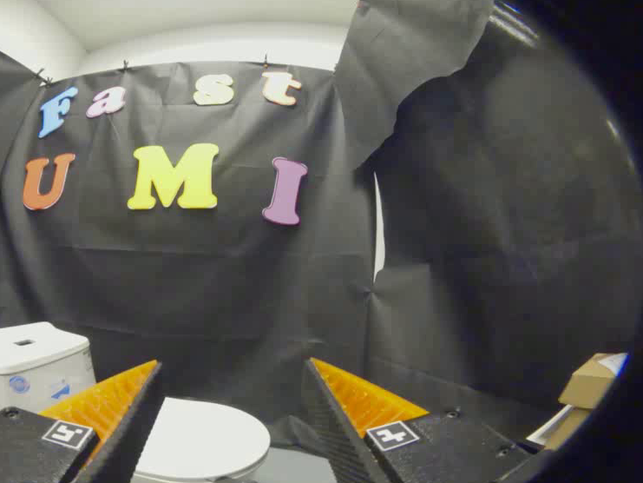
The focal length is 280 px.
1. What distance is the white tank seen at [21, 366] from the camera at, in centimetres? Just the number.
22.6
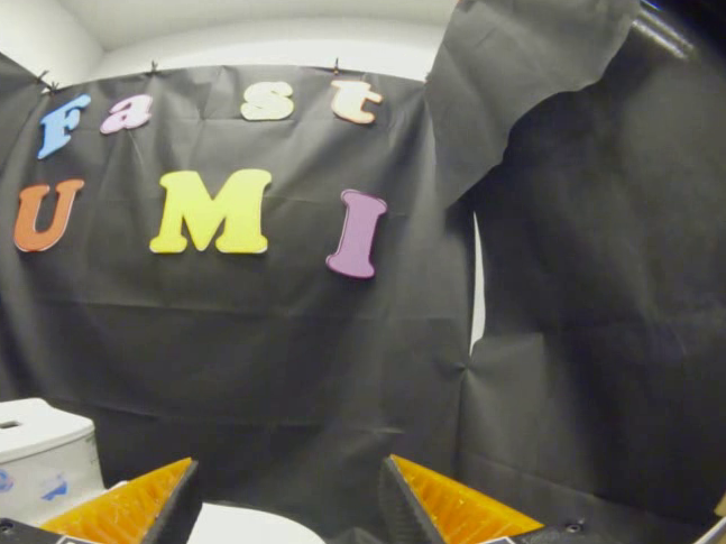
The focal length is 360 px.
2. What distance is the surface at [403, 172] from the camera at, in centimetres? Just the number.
122.3
